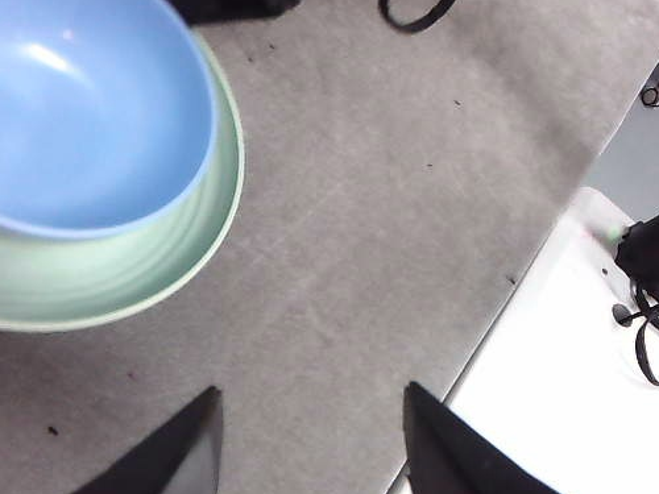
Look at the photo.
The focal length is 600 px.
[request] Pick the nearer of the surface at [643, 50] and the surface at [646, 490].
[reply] The surface at [646, 490].
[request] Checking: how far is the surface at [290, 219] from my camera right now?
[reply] 38.6 cm.
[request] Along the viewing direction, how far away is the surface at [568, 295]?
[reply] 46.4 cm.
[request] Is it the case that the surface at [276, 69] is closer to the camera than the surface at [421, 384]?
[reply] No.
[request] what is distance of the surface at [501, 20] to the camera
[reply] 59.1 cm.
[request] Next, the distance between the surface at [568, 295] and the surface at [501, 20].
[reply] 28.7 cm.
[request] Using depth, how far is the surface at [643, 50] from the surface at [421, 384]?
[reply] 52.8 cm.
